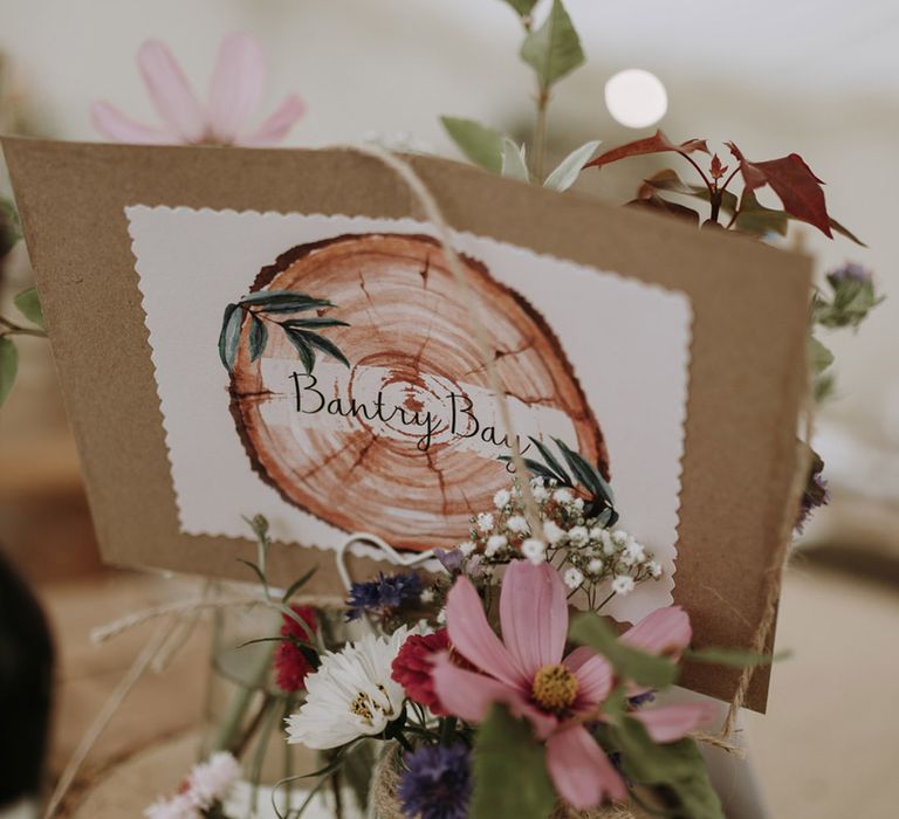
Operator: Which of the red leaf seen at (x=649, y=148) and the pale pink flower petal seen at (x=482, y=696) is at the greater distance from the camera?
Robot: The red leaf
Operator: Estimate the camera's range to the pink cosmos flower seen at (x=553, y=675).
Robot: Approximately 12.3 inches
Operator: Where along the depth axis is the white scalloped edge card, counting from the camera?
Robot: Approximately 13.7 inches
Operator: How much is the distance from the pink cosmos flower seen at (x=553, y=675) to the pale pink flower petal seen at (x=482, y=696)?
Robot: Approximately 1.0 inches
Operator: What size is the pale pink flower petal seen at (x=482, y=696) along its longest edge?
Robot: Approximately 1.2 inches
